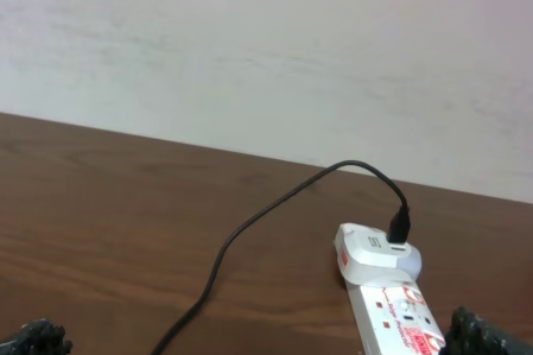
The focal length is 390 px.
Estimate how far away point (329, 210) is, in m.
0.50
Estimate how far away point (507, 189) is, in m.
0.63
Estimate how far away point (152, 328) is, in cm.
29.8
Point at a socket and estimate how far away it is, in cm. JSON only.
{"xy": [401, 333], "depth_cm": 30.1}
